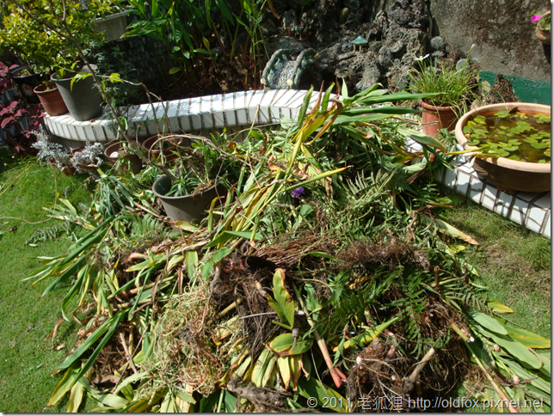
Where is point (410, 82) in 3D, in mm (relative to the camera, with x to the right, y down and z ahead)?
(1172, -1096, 3252)

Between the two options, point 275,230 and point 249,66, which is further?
point 249,66

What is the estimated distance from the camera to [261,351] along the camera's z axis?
5.85ft

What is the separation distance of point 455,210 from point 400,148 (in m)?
0.59

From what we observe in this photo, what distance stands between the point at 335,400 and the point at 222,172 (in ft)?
5.36

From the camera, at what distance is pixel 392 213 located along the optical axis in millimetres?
2152

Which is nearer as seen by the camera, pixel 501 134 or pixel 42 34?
pixel 501 134

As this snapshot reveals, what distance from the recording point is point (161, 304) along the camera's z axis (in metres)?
2.16

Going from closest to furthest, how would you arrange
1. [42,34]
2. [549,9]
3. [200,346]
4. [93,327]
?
[200,346]
[93,327]
[549,9]
[42,34]

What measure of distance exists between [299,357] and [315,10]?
12.3 feet

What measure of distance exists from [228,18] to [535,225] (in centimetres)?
314

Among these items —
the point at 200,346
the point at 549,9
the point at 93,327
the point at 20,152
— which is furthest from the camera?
the point at 20,152

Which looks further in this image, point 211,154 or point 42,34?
point 42,34

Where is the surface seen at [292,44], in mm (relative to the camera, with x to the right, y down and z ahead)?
(161, -1758, 3982)

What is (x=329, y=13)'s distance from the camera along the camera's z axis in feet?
13.4

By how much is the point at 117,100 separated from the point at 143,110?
29 cm

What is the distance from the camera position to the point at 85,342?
2.02 meters

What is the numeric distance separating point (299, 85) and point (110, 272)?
8.60 feet

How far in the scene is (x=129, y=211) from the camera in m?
2.65

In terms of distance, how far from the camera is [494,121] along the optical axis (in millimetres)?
2592

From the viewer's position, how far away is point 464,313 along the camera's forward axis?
189 centimetres

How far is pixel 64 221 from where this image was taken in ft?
10.3

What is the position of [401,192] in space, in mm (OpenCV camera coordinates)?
(808, -98, 2414)
